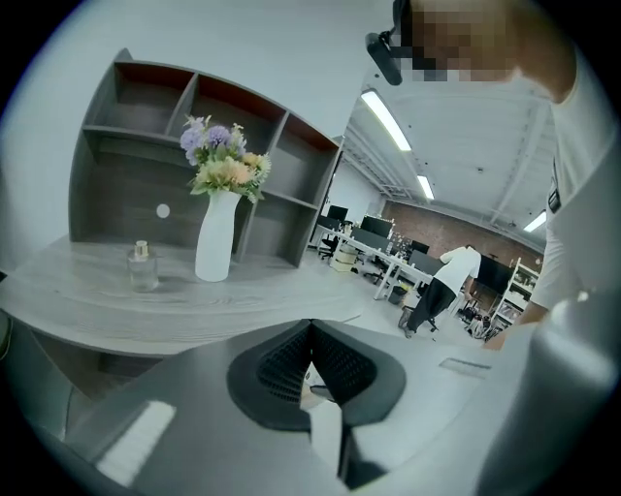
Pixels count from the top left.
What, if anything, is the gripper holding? Nothing apparent
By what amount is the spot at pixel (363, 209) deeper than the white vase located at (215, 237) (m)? Depth difference is 4.40 meters.
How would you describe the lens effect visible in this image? Wide fisheye distortion with dark corners
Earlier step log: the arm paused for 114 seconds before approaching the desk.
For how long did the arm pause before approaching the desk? 114 seconds
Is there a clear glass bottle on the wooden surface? Yes, a clear glass bottle stands on the wooden surface.
